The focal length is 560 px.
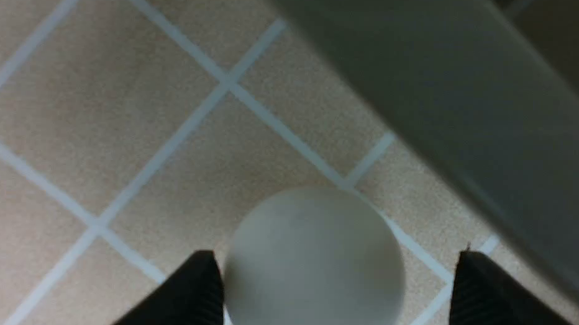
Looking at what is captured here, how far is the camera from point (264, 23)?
13.8cm

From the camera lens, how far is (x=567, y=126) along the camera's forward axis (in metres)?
0.052

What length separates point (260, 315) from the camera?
11.5 cm

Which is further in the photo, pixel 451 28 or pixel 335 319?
pixel 335 319

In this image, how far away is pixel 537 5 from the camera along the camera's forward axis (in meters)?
0.138

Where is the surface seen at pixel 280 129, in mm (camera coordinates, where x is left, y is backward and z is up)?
(2, -142, 8)

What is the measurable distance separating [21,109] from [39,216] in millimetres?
26

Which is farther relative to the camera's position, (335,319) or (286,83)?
(286,83)

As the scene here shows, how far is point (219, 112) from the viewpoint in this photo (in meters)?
0.141

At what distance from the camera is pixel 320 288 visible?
11.3 centimetres

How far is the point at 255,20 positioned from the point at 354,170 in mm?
45

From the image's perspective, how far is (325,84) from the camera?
0.461 ft

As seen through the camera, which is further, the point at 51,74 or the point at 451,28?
the point at 51,74

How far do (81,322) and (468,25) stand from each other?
0.422 ft

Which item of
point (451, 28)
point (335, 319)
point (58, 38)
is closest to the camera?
point (451, 28)

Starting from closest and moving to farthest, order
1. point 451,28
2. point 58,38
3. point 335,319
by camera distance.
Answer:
1. point 451,28
2. point 335,319
3. point 58,38

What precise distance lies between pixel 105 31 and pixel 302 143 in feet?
0.179

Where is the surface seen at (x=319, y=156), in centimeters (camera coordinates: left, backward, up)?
(-0.8, -14.3, 0.2)

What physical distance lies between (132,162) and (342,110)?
54mm

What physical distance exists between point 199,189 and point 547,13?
9.9cm

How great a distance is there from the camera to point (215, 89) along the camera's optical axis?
0.140 m

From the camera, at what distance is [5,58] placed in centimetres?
13.8

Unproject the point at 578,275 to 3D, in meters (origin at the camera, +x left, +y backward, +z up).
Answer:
(-0.029, -0.054, -0.011)
